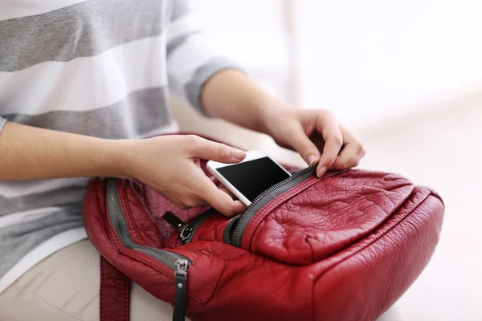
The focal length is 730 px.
<question>What depth would a depth sensor at the camera report for point (96, 126)?
[A] 2216 mm
[B] 1030 mm</question>
<answer>[B]</answer>
<question>What depth would a depth sensor at the camera report for the white smartphone?
[A] 2519 mm
[B] 935 mm
[C] 1534 mm</question>
<answer>[B]</answer>
<question>What depth would a depth sensor at the camera report for point (182, 49)?
[A] 1155 mm
[B] 611 mm</question>
<answer>[A]</answer>
<question>What depth would a depth sensor at the camera report for point (360, 275)?
[A] 1421 mm
[B] 781 mm</question>
<answer>[B]</answer>
